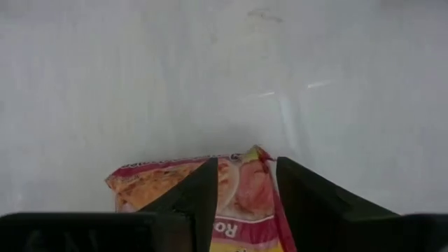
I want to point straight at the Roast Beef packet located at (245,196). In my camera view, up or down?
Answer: down
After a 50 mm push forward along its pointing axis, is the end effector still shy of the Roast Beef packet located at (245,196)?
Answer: no
